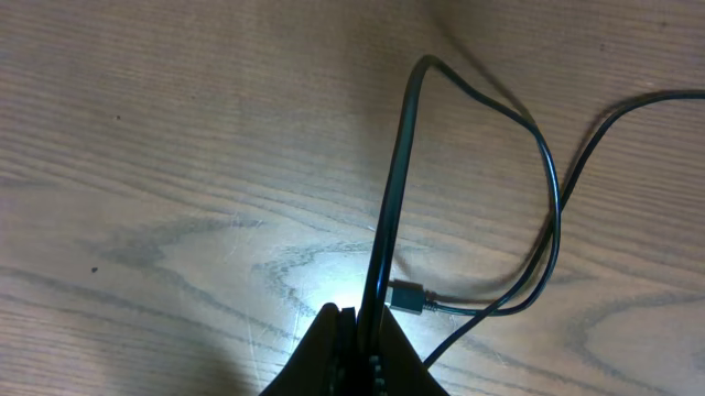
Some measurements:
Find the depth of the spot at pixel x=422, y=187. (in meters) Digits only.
0.231
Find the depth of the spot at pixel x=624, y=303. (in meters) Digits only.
0.239
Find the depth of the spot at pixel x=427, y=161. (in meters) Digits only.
0.229
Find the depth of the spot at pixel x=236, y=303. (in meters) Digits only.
0.243
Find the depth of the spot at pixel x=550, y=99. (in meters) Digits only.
0.223
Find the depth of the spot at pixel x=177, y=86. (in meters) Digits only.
0.225
